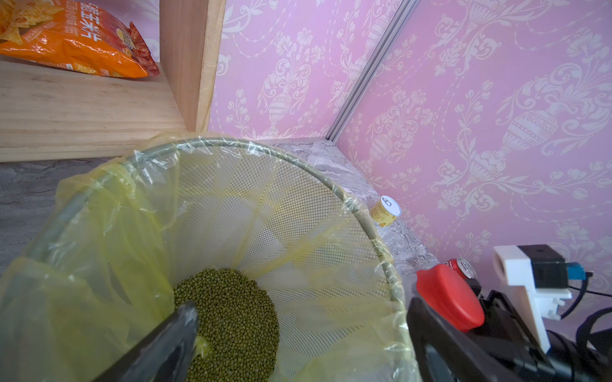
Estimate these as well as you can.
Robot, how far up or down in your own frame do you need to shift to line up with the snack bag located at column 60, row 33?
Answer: up: 12.3 cm
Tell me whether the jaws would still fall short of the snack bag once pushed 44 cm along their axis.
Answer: no
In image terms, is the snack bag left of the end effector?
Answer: yes
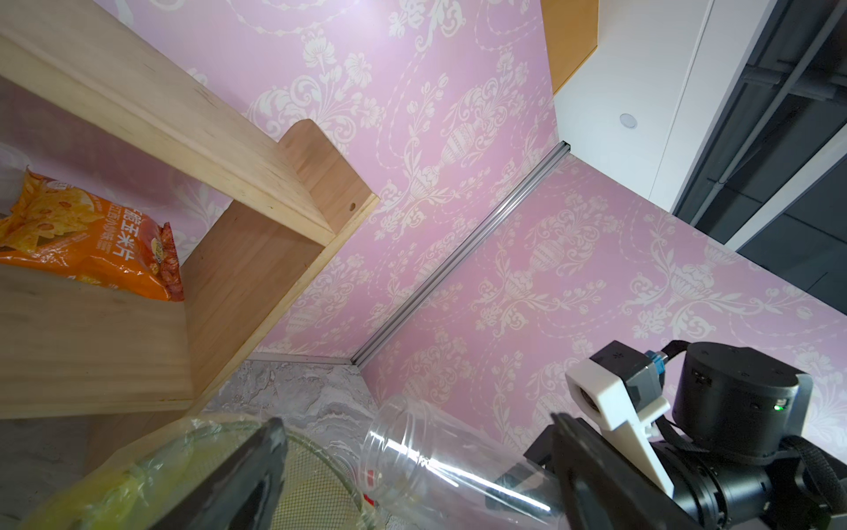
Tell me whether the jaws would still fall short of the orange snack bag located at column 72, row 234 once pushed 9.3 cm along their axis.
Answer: yes
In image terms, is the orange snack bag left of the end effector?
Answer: yes
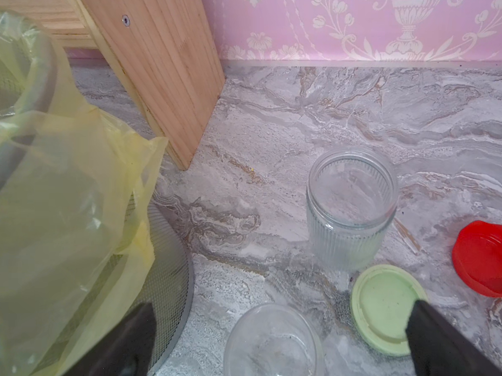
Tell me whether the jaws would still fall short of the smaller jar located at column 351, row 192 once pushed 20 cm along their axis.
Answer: no
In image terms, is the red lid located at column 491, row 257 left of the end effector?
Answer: no
